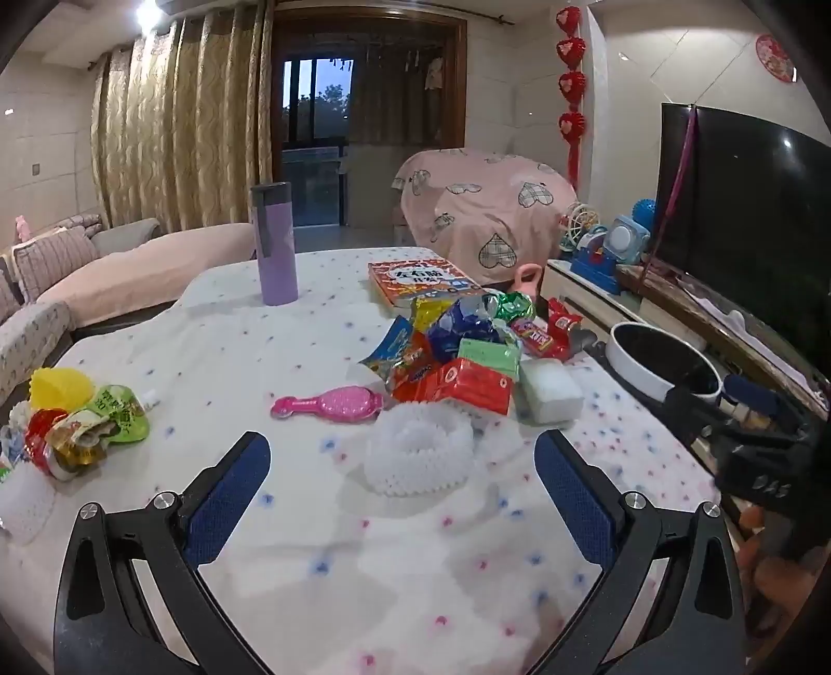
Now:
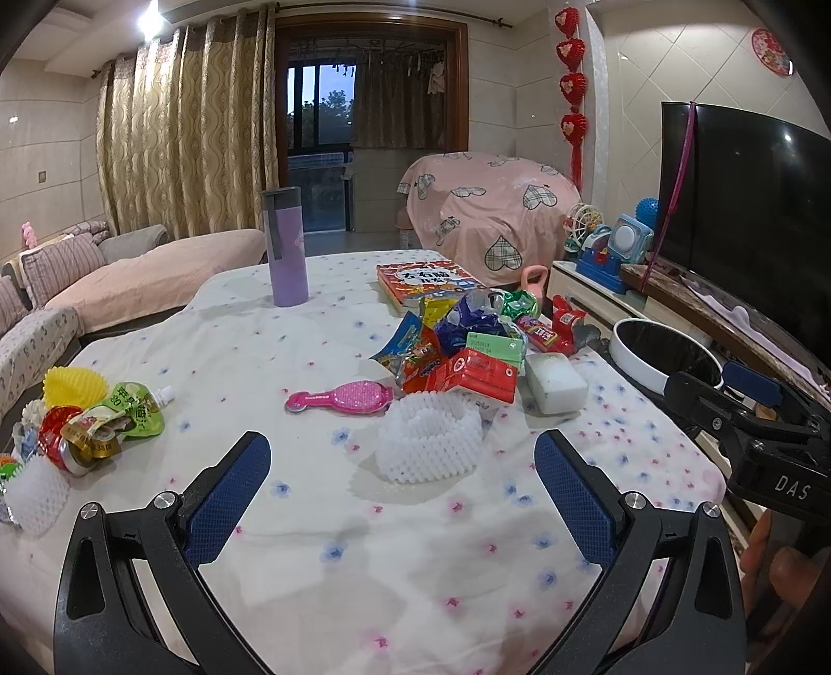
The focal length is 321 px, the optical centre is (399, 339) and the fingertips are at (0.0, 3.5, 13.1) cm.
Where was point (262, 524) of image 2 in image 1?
[246, 536]
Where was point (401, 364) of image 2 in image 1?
[391, 369]
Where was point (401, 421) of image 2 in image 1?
[390, 432]
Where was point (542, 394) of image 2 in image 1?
[537, 403]
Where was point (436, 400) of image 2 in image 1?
[426, 411]
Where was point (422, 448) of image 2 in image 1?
[411, 461]
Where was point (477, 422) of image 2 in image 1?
[468, 435]
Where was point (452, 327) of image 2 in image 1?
[444, 332]
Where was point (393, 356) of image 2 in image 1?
[383, 361]
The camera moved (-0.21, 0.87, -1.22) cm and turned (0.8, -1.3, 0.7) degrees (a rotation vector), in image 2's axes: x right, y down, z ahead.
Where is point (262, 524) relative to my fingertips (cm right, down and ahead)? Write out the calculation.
Match in image 1: (246, 536)
Lens distortion: too large to triangulate
Depth by eye ~ 18.4 cm
Right of the camera ~ -9.7 cm
Down from the camera ~ 13.1 cm
Offset = (right, down, depth) - fingertips = (-9.7, 13.1, 18.4) - (0.0, 3.5, 13.1) = (-9.7, 9.6, 5.3) cm
Between the fingers? no
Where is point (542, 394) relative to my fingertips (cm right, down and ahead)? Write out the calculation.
Match in image 1: (537, 403)
Lens distortion: small
Without the rotation = (537, 403) rotated by (-0.8, 1.3, -0.7) degrees = (547, 407)
Parallax in y = 407 - 394 = 13 px
Pixels from centre = 407 - 339 = 68 px
Depth = (focal length * move down - pixels from centre * move ahead) / parallax = (321 * 0.87 - 68 * (-1.22)) / 13 = (279.27 - (-82.96)) / 13 = 362.23 / 13 = 27.9 cm
Right of the camera ~ 13.5 cm
Down from the camera ~ 5.2 cm
Offset = (right, down, depth) - fingertips = (13.5, 5.2, 27.9) - (0.0, 3.5, 13.1) = (13.5, 1.7, 14.8) cm
Between the fingers? no
